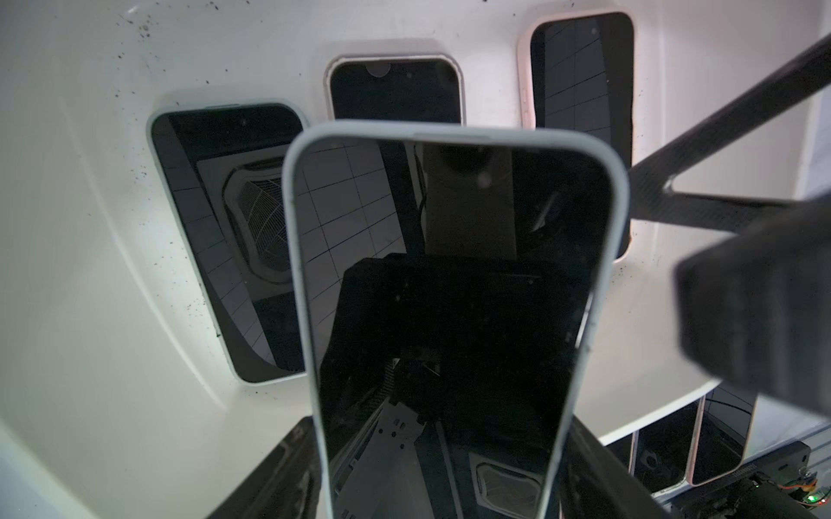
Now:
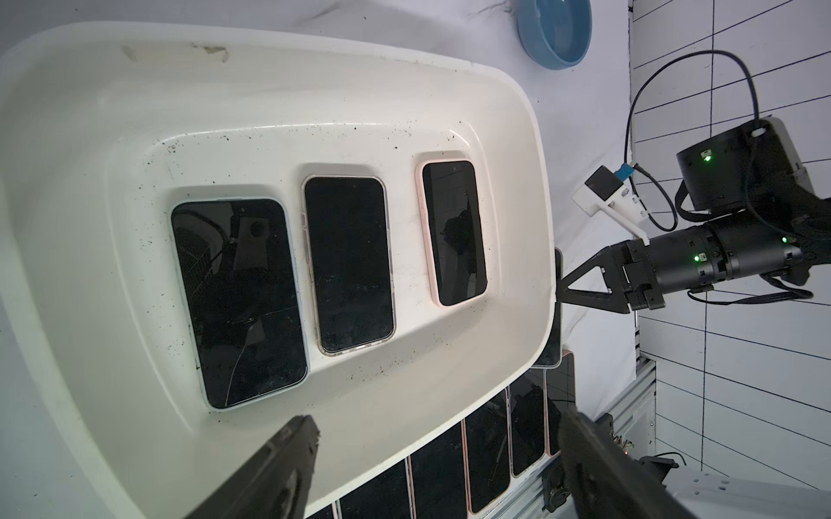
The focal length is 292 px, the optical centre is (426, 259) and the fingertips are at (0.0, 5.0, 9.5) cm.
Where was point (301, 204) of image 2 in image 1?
[327, 110]
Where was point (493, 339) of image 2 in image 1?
[635, 342]
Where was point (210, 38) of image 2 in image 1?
out of view
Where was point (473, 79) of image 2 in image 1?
out of view
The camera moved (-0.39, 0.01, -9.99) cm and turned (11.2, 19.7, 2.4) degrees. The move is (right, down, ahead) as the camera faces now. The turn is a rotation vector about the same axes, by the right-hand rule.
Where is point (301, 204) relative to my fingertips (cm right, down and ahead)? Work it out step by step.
In image 1: (327, 110)
Lens distortion: small
Corrected for the turn = (327, 110) rotated by (-11.2, -19.7, -2.4) degrees = (203, 162)
Parallax in x = 203 - 301 = -98 px
Pixels from centre = 203 - 426 = -223 px
Depth = (focal length * move right - pixels from centre * move ahead) / parallax = (292 * (-0.39) - (-223) * (-9.99)) / (-98) = (-113.88 - 2227.77) / (-98) = -2341.65 / (-98) = 23.9 cm
Right of the camera: about -10.3 cm
Down from the camera: about -4.2 cm
From the fingertips = (right, down, depth) - fingertips = (-10.3, -4.2, 23.9) - (0.0, 5.0, 9.5) = (-10.3, -9.2, 14.4) cm
Between the fingers? no
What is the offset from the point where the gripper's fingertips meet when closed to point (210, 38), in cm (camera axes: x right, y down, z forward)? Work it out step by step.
In image 1: out of view, so can't triangulate
Depth by eye: about 14.8 cm
Right of the camera: about -11.0 cm
Down from the camera: about -10.5 cm
From the fingertips = (right, down, depth) - fingertips = (-11.0, -10.5, 14.8) - (0.0, 5.0, 9.5) = (-11.0, -15.5, 5.3) cm
Between the fingers? no
